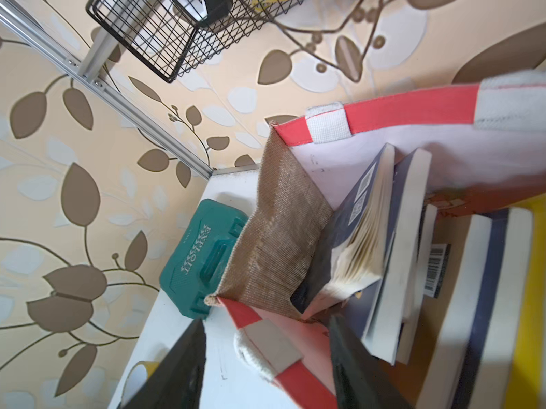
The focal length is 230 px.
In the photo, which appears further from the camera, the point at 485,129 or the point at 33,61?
the point at 33,61

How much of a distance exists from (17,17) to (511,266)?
35.30 inches

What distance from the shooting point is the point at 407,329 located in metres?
0.19

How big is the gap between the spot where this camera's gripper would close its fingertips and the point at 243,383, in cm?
39.4

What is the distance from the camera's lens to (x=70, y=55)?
1.781ft

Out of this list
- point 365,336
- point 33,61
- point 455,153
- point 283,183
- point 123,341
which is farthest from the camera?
point 123,341

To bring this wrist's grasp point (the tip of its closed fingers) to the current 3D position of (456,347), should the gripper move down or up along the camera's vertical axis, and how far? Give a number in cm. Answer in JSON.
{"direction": "down", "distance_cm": 3.9}

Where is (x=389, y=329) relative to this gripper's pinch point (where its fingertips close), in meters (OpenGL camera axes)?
(0.080, -0.028, -0.061)

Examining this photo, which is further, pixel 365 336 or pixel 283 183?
pixel 283 183

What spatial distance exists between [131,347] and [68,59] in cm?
76.6

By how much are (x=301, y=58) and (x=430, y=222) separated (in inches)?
12.18

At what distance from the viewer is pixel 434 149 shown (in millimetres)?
197

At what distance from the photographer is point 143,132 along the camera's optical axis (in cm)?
70.8

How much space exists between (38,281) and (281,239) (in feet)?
2.12

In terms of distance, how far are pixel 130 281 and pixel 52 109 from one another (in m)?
0.48

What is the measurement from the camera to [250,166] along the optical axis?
70.7 centimetres

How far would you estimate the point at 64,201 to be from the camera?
56.5 centimetres

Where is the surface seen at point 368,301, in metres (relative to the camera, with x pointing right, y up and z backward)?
(0.069, -0.066, -0.172)

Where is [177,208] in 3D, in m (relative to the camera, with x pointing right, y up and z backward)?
(-0.342, -0.012, -0.802)

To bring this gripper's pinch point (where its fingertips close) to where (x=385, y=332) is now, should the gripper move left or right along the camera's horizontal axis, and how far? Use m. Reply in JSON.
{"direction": "right", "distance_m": 0.078}

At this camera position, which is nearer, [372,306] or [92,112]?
[372,306]

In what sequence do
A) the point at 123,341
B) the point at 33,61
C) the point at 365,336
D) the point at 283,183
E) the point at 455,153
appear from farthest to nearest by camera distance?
the point at 123,341 → the point at 33,61 → the point at 283,183 → the point at 455,153 → the point at 365,336

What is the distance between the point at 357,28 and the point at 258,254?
0.32m

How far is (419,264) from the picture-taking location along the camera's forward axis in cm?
19.7

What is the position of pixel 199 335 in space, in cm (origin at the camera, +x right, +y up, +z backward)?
(-2.7, -4.5, -8.5)

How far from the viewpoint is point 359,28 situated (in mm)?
319

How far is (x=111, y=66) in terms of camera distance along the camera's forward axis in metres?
0.54
